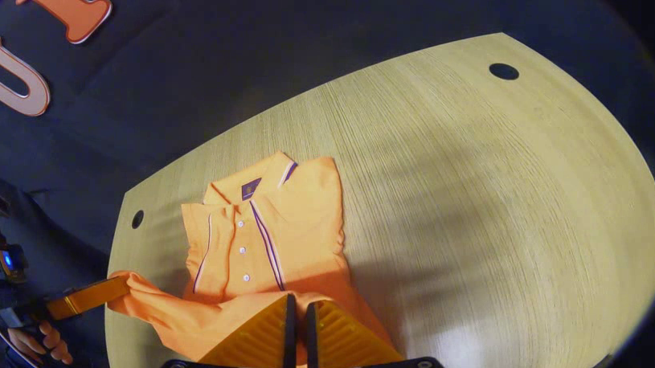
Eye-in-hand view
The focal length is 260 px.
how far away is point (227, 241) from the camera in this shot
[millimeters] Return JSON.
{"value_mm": 305}

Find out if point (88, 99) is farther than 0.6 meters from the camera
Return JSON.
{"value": false}

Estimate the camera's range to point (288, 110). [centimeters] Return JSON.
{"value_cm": 43.9}

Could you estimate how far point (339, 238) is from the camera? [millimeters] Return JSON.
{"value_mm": 255}

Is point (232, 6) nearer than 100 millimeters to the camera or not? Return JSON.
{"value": false}

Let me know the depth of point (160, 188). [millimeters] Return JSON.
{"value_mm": 484}

